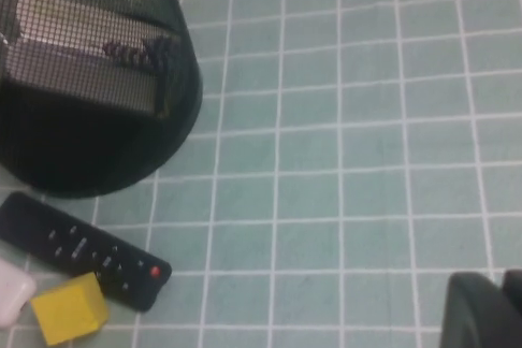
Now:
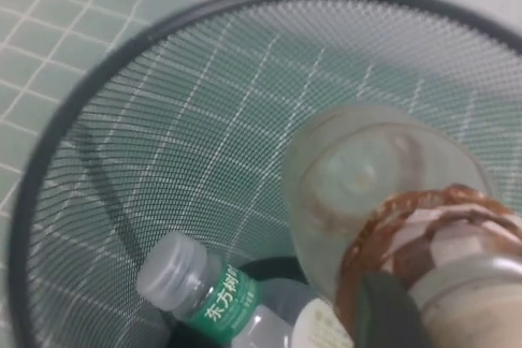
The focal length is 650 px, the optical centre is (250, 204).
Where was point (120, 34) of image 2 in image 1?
out of view
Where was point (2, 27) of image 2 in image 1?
out of view
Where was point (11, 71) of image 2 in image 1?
out of view
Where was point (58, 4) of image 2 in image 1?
out of view
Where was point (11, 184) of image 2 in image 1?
out of view
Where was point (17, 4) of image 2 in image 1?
out of view
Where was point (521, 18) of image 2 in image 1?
out of view
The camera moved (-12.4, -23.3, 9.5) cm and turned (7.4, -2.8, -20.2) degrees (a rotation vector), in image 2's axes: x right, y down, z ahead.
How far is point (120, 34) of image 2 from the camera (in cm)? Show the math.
In image 1: out of view, so can't triangulate
Estimated depth ≈ 69.7 cm
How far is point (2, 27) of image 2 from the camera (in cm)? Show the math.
In image 1: out of view, so can't triangulate
Estimated depth ≈ 71.8 cm
